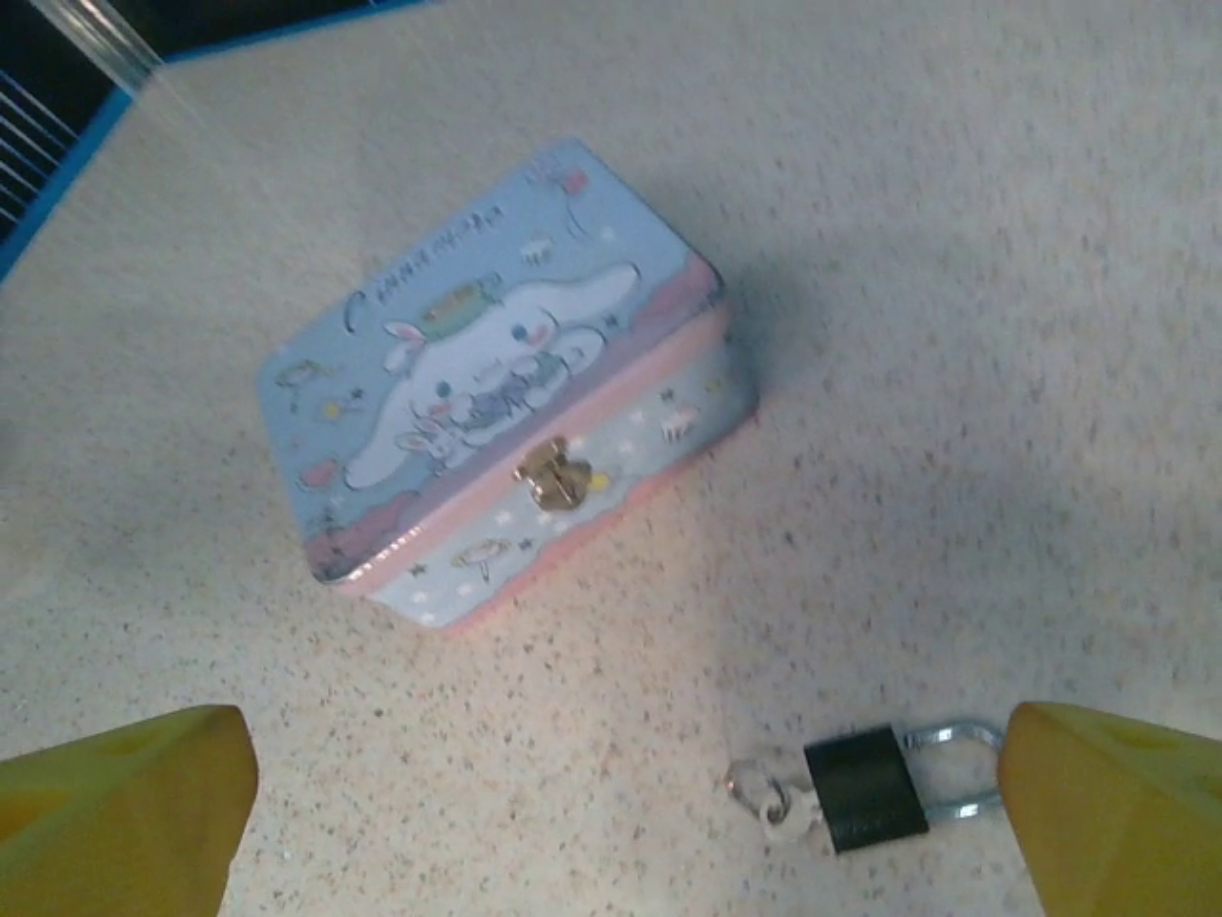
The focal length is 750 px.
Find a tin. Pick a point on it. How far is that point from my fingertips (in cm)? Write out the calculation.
Where the fingertips would meet: at (624, 744), depth ≈ 9.3 cm
Tin: at (506, 383), depth ≈ 26.4 cm
Ahead = object depth - fingertip depth = 26.4 - 9.3 = 17.1 cm
Right of the fingertips ≈ -3.9 cm
Down from the fingertips ≈ -6.4 cm
Total distance = sqrt(ahead^2 + right^2 + down^2) = sqrt(17.1^2 + (-3.9)^2 + (-6.4)^2) = 18.7 cm
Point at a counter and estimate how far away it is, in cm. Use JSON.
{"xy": [955, 287], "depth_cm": 30.2}
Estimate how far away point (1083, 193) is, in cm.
30.0
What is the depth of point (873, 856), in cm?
22.3
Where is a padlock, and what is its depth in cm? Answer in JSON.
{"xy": [869, 789], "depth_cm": 22.1}
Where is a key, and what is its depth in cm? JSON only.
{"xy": [768, 799], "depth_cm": 24.0}
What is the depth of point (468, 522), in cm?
26.1
